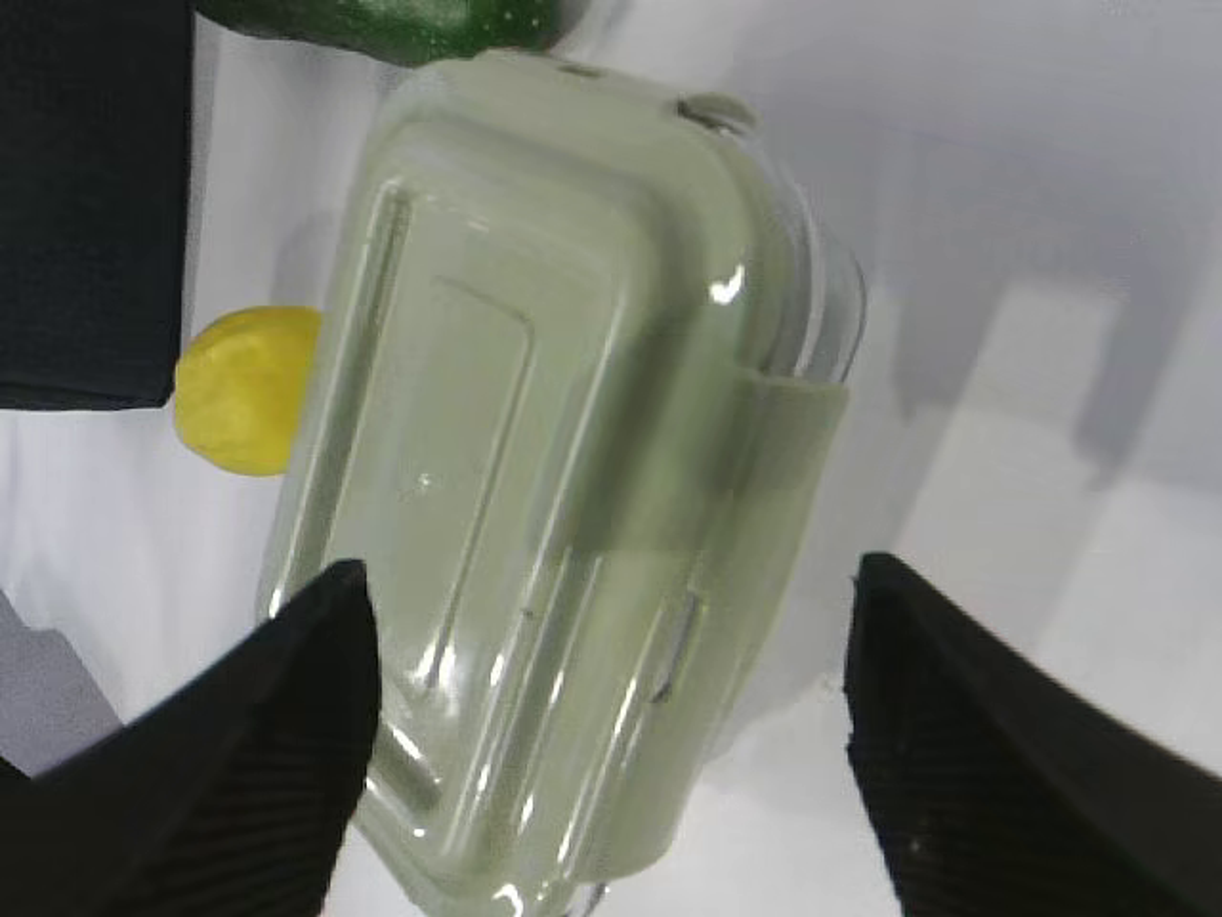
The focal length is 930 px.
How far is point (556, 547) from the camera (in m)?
0.14
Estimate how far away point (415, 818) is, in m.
0.16
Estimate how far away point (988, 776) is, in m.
0.08
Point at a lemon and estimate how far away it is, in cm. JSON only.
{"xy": [243, 373], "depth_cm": 24.8}
